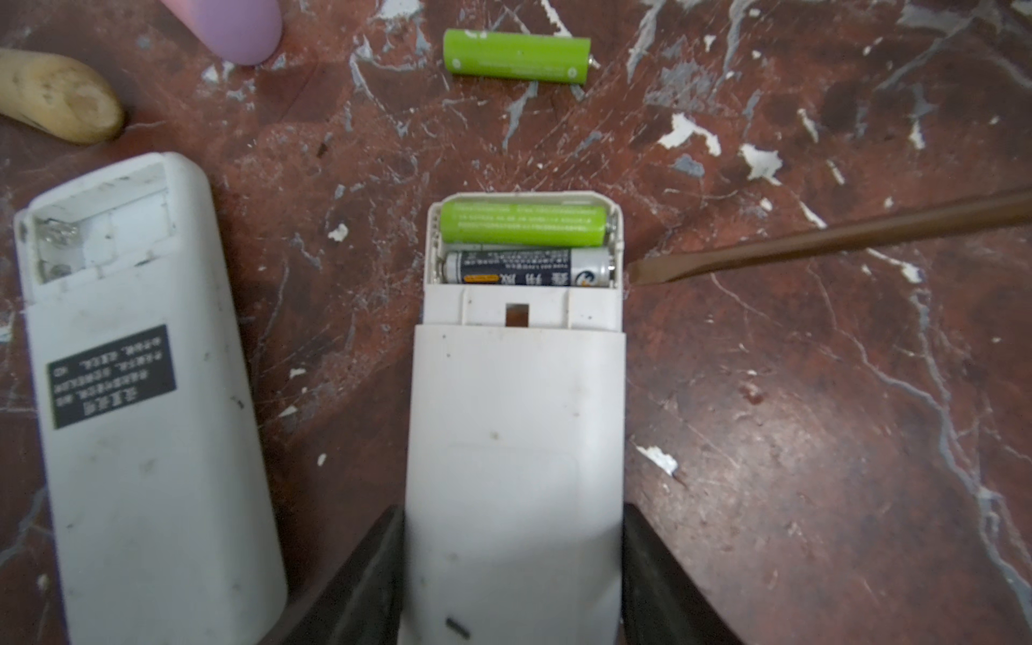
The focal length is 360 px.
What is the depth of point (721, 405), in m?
0.10
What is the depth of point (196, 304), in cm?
10.0
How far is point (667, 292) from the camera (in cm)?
10.2
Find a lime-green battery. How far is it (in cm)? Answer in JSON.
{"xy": [553, 59], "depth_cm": 10.4}
